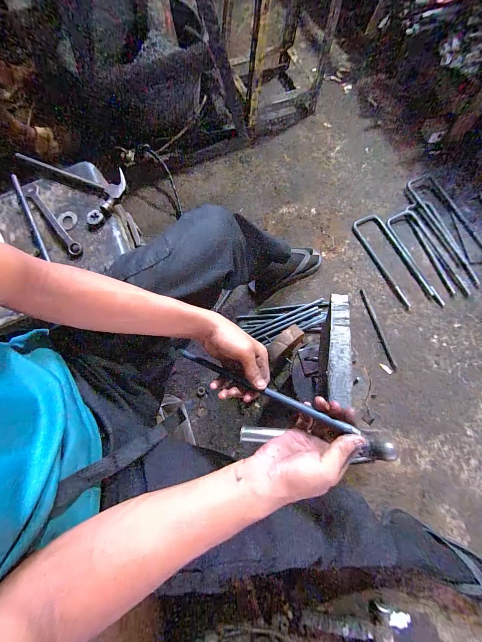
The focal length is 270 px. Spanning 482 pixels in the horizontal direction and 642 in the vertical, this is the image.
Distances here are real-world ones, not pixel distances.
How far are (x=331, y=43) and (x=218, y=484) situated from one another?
170.2cm

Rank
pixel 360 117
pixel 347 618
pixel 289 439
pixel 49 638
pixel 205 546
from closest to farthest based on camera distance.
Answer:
1. pixel 49 638
2. pixel 205 546
3. pixel 289 439
4. pixel 347 618
5. pixel 360 117

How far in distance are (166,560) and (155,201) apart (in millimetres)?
1133

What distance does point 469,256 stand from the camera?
0.972 m

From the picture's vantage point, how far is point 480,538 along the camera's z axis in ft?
2.441

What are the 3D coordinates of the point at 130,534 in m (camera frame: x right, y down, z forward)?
(-0.111, 0.214, 0.270)

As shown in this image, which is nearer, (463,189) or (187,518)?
(187,518)

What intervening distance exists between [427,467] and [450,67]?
4.438 ft

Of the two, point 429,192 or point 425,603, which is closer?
point 425,603

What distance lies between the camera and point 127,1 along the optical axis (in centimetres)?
108.5

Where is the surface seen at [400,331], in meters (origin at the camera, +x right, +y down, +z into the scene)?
(0.532, 0.036, 0.898)

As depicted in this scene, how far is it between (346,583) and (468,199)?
1299 mm

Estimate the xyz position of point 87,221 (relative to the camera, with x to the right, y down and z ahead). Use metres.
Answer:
(-0.340, -0.221, 0.596)

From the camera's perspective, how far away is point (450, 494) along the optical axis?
768 mm

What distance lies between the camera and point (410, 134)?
1106 mm

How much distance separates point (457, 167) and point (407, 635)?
4.732 ft

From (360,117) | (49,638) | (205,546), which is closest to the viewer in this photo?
(49,638)

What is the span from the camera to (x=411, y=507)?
0.759 meters

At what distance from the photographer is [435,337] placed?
0.893m

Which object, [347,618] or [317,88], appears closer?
[347,618]

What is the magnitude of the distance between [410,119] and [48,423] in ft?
5.076

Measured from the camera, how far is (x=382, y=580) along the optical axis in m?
0.731

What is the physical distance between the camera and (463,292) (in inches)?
36.72
